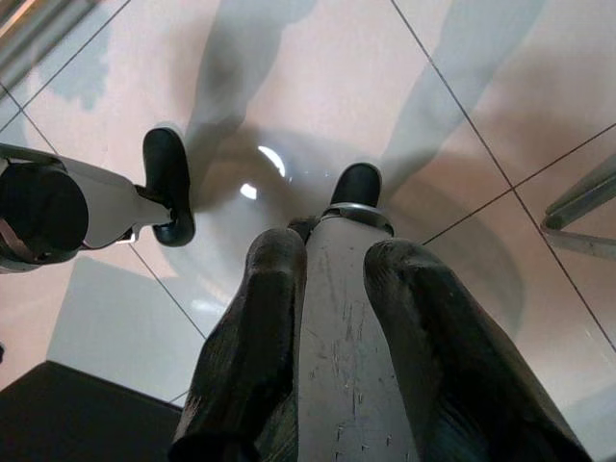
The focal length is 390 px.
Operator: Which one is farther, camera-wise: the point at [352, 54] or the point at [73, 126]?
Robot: the point at [73, 126]
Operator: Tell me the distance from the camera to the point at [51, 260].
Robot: around 33.0 centimetres
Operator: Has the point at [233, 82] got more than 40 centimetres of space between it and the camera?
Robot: yes
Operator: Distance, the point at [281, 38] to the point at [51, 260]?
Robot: around 42.0 centimetres
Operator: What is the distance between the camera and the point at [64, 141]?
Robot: around 65.2 centimetres
